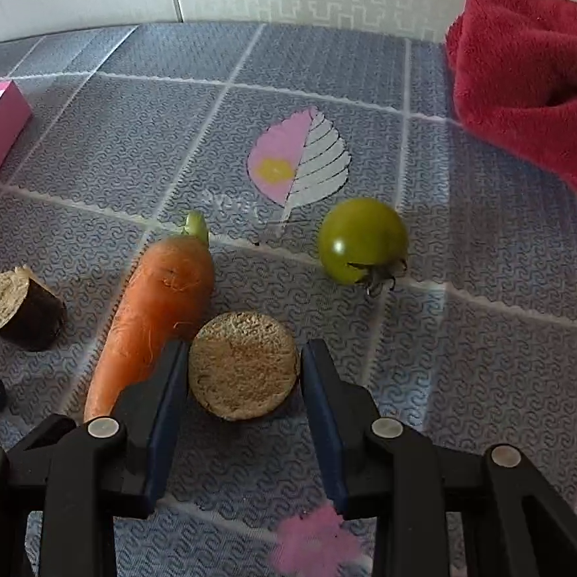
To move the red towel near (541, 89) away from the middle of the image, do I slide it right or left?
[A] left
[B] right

[B] right

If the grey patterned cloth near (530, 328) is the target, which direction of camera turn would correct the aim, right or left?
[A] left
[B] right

[B] right

